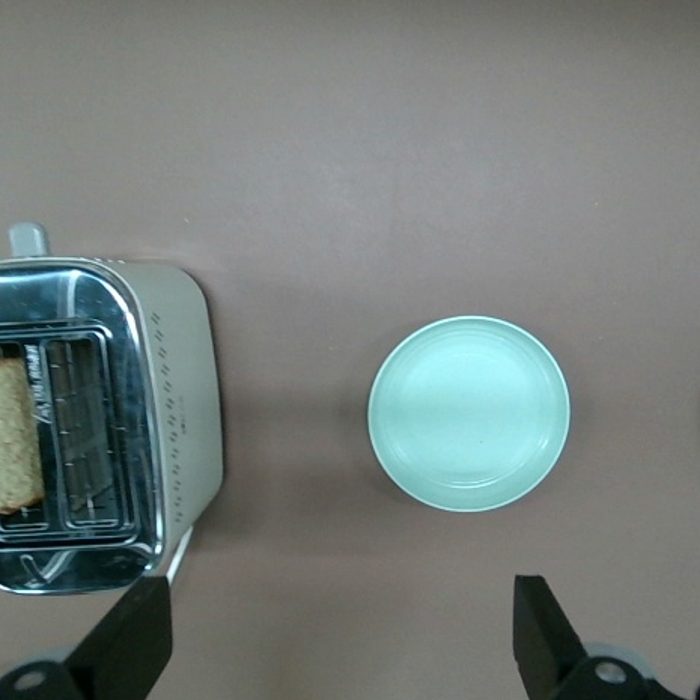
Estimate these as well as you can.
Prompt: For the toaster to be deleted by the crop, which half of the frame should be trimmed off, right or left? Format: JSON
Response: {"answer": "left"}

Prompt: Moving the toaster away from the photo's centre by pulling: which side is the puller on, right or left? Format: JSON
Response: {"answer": "left"}

